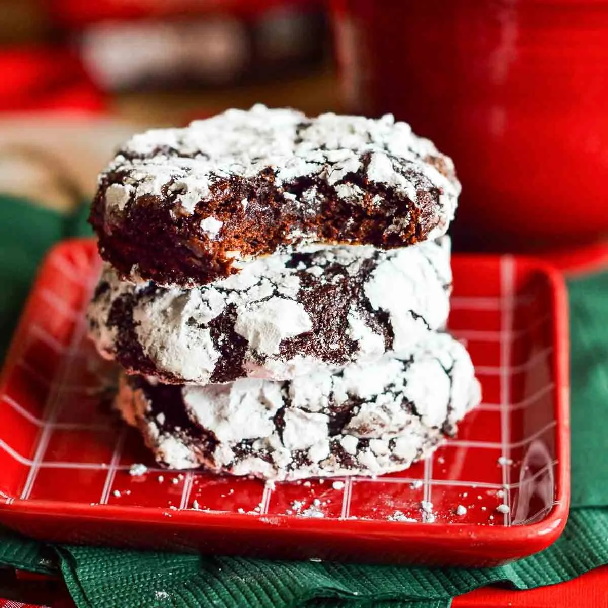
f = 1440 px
[request] How far away does the top cookie seen at (265, 193) sit from the point where this was shot? (in inches) Tell me briefly.
[reply] Depth: 9.7 in.
[request] If I'm looking through this camera, how far away is the stack of chocolate cookie seen at (282, 294)? (in inches) Tell me briefly.
[reply] The depth is 10.0 in.
[request] please estimate depth for the bottom cookie seen at (309, 415)
(in inches) Tell me briefly.
[reply] 10.4 in, roughly.
[request] Let me know the depth of pixel (601, 399). (in inches) Tell me briefly.
[reply] The camera is 11.7 in from pixel (601, 399).
[request] what is distance of pixel (414, 497) to the camera
(in inches) Tell me briefly.
[reply] Approximately 10.5 in.
[request] Estimate the distance between the camera and pixel (33, 377). (in inches) Tell me briefly.
[reply] Its depth is about 11.6 in.
[request] From the camera's point of view, is pixel (223, 485) more than 5 in away?
[reply] Yes.
